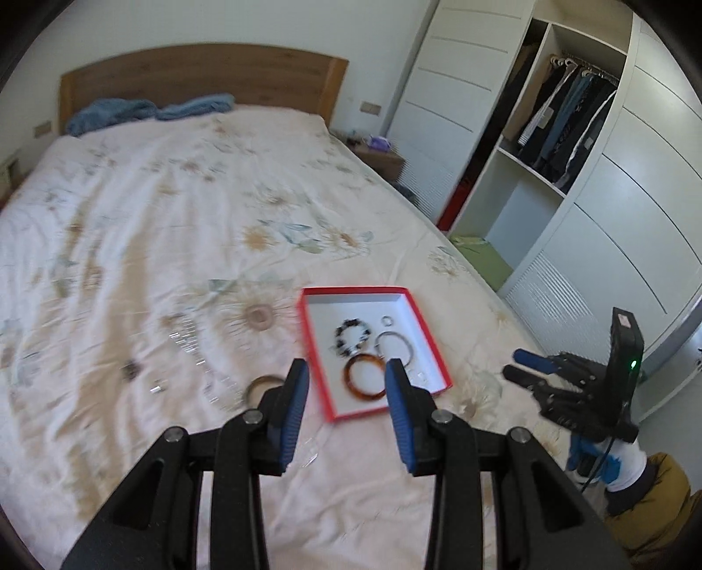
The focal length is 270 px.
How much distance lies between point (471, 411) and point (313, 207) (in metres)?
0.60

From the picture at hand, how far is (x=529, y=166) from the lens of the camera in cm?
105.3

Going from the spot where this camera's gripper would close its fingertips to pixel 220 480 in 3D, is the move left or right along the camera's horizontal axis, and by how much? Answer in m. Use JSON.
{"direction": "left", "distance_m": 0.031}

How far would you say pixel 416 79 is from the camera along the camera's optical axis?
55.82 inches

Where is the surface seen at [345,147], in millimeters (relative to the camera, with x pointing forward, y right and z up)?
(1281, -13, 784)

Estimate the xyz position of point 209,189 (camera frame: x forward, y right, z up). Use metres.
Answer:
(0.615, -0.370, 0.285)

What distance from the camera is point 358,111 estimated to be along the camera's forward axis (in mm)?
1658

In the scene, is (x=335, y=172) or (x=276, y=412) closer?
(x=276, y=412)

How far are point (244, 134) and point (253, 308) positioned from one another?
3.159 ft

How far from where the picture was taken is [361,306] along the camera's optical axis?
48.2cm

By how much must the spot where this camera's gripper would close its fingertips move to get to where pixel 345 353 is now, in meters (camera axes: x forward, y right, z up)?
(0.275, -0.004, -0.053)

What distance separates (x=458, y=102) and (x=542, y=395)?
5.546ft

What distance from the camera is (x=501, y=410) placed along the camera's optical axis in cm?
40.5

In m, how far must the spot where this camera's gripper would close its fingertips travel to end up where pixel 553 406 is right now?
0.20

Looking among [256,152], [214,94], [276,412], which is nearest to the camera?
[276,412]

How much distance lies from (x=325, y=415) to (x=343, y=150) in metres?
1.24

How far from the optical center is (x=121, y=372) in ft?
0.88

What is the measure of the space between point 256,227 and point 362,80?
1.66 m

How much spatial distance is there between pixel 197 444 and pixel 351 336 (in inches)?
14.68

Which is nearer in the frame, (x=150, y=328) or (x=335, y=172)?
(x=150, y=328)

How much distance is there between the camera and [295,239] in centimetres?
56.6

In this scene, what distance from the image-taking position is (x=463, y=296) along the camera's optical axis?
1.879 ft

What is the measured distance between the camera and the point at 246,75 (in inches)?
42.95

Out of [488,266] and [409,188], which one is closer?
[488,266]

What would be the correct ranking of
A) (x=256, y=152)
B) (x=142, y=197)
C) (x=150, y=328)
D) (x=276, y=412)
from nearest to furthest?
(x=276, y=412)
(x=150, y=328)
(x=142, y=197)
(x=256, y=152)

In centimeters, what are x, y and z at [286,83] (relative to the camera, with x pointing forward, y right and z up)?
(124.6, -37.3, 129.8)

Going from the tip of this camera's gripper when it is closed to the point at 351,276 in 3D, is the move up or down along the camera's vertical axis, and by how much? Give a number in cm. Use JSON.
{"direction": "up", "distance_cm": 7.2}
